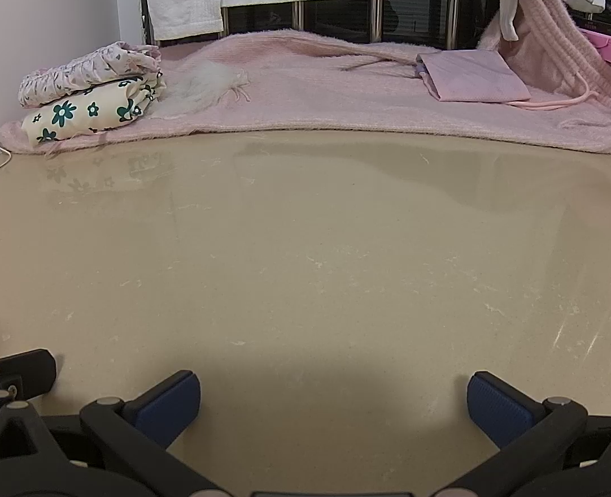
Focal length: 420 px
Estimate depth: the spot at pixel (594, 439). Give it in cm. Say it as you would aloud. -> seven centimetres
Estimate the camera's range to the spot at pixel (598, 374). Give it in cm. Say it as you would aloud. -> fifteen centimetres
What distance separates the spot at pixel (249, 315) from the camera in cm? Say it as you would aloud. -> twenty centimetres
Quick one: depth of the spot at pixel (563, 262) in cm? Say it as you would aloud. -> twenty-two centimetres
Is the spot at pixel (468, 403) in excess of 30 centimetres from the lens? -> no
